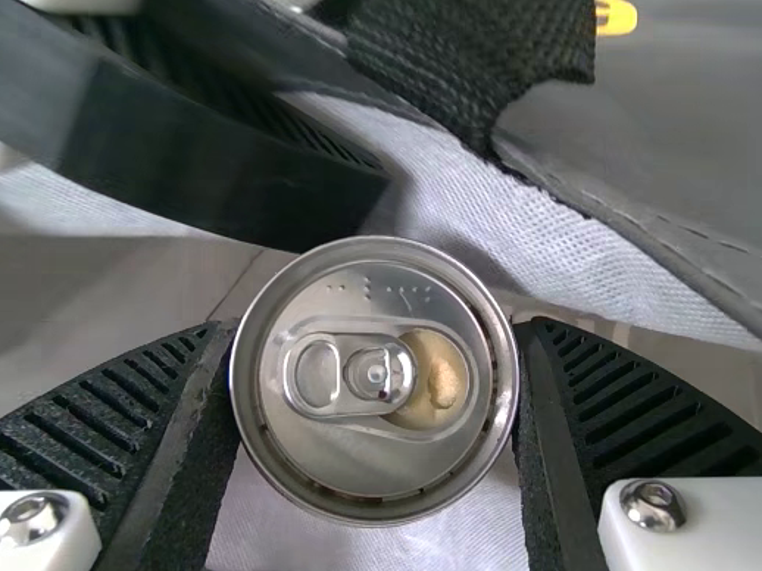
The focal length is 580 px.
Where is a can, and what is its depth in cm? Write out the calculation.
Pixel: (374, 374)
Edges: (374, 237), (374, 526)
Size in the image = 526 - 237 = 289 px
Real size ≈ 5.1 cm
Depth = focal length * real size / size in the image = 580 * 5.1 / 289 = 10.2 cm
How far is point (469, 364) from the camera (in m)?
0.105
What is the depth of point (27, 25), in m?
0.087
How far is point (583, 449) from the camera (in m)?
0.079
